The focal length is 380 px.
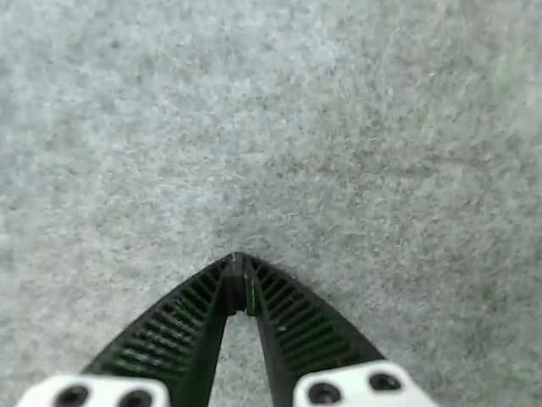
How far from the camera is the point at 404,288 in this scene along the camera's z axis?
0.124 meters

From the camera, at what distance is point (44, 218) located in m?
0.122

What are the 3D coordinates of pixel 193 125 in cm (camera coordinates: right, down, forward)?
(-2.1, -2.3, 11.7)

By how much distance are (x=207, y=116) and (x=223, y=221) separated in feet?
0.107

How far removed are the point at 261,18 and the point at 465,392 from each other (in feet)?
0.449

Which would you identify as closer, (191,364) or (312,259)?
(191,364)

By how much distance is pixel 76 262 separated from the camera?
0.123m

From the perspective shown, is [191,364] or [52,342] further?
[52,342]

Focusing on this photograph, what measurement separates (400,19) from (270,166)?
5.7 centimetres

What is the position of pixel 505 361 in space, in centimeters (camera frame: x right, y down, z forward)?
(8.1, 5.3, 12.8)

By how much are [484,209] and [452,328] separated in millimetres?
40

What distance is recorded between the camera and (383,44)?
0.374 ft

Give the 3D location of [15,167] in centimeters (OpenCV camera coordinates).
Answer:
(-7.6, -1.1, 12.0)

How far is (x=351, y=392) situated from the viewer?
7.2 centimetres

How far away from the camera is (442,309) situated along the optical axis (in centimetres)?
12.5

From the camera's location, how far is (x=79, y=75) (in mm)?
116

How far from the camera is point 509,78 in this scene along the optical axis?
0.378 ft

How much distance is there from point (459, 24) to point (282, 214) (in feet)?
0.250

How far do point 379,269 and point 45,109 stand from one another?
0.114m

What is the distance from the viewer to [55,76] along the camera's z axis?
0.116m

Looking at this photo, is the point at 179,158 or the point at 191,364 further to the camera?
the point at 179,158
